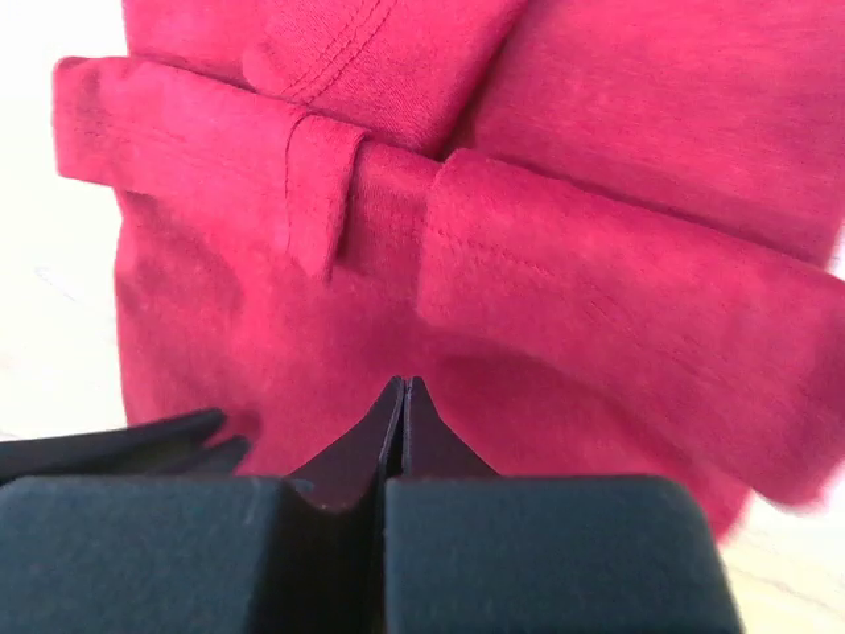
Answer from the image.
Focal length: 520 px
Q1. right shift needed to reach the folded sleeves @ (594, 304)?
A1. yes

